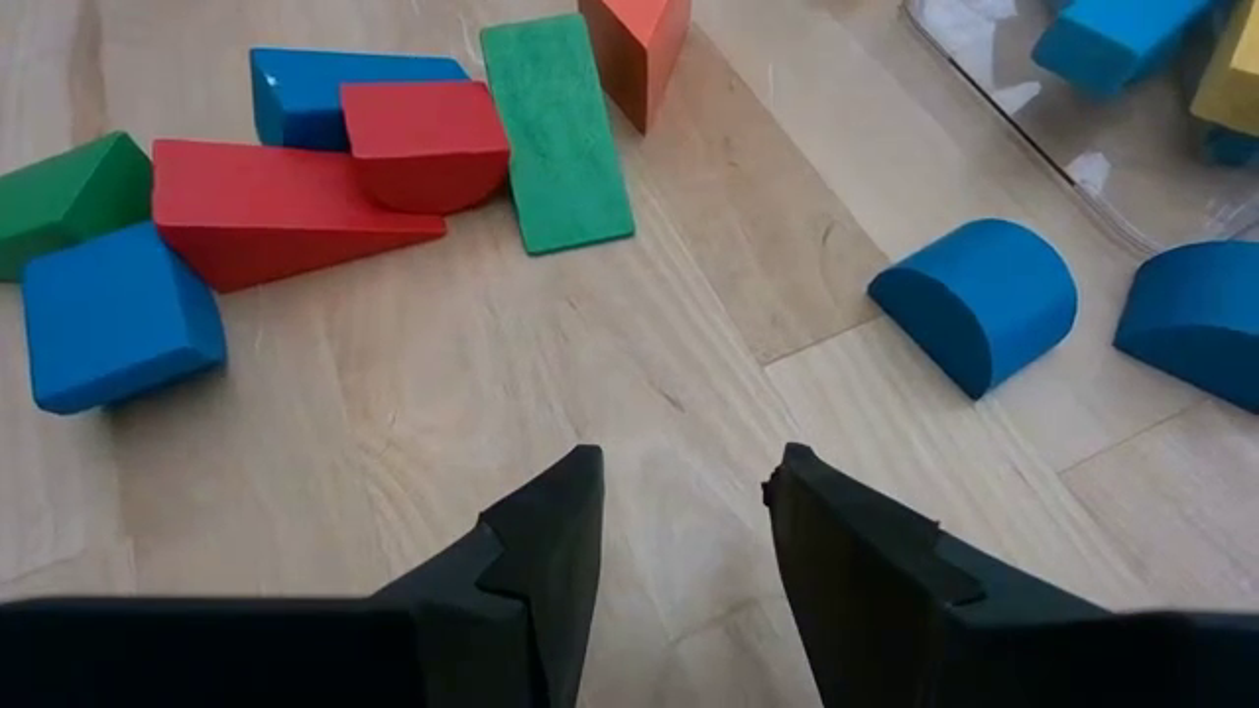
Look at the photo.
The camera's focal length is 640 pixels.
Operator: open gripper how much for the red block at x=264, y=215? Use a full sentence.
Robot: To fit around the red block at x=264, y=215, the fingers should spread 3.3 cm.
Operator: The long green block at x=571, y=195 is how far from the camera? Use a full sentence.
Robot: The long green block at x=571, y=195 has a depth from the camera of 17.1 cm.
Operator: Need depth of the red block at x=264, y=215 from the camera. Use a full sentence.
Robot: The scene depth at the red block at x=264, y=215 is 15.1 cm.
